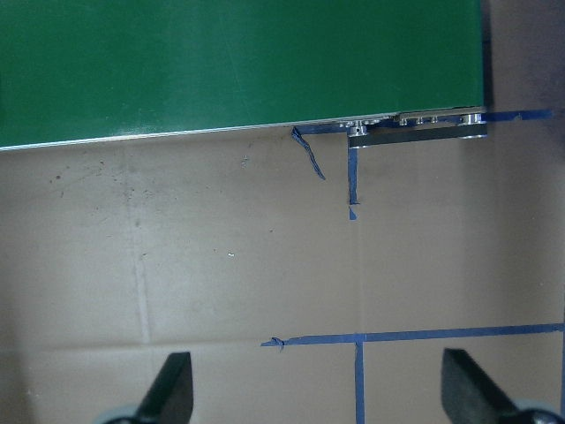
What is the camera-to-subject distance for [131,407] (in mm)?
492

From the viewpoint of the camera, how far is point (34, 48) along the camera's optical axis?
14.83 inches

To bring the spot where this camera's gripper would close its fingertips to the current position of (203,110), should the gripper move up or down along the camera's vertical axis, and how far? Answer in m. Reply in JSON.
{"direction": "up", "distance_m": 0.150}

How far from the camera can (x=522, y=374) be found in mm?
474

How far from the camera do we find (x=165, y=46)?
37.3 cm

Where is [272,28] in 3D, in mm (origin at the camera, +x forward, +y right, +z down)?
(369, -11, -165)

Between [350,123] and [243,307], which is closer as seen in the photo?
[350,123]

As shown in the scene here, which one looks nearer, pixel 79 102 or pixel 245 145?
pixel 79 102

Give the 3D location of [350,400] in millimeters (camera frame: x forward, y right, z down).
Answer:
(484, 77, 222)

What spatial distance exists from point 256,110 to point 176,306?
247 millimetres

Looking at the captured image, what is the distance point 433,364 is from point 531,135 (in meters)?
0.28

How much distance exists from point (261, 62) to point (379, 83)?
0.353 feet

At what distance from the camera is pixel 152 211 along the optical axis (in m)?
0.46

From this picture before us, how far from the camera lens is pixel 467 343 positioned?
472mm

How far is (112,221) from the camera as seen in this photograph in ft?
1.53

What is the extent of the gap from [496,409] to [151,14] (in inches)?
15.41

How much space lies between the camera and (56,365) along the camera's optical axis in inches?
19.23

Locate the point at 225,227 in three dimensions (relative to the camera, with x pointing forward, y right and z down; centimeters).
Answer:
(46.3, -6.6, 1.7)

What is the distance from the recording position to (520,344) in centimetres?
47.0

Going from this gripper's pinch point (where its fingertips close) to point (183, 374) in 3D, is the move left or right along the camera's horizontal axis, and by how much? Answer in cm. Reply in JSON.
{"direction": "left", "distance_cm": 4.5}

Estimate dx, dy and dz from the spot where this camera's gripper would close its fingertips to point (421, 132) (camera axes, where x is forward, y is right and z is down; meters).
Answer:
(0.224, 0.117, -0.133)

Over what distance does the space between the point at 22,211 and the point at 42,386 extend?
21.3 cm

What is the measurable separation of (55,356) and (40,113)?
0.29 m

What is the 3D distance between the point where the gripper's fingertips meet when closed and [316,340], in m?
0.33

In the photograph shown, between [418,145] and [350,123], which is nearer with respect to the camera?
[350,123]
